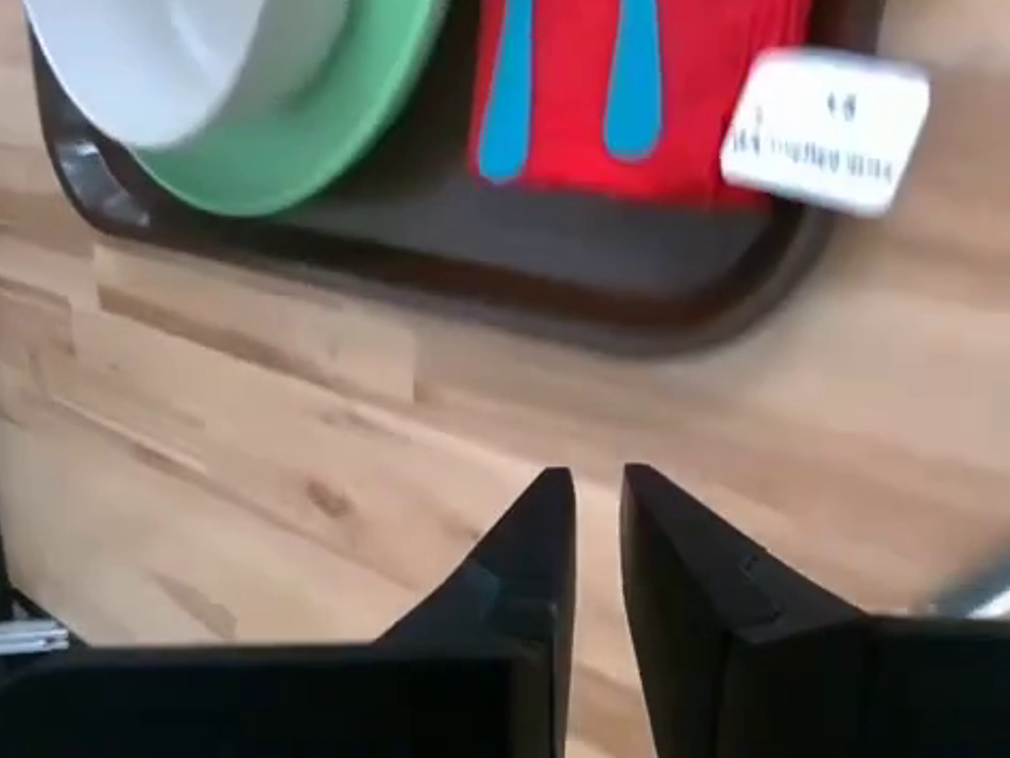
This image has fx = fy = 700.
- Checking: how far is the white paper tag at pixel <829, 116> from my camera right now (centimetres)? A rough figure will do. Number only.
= 19
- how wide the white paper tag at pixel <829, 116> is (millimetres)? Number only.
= 49
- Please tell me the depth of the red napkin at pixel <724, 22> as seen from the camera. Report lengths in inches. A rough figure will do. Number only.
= 8
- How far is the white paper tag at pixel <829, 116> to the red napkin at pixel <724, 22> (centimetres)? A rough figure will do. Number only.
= 5
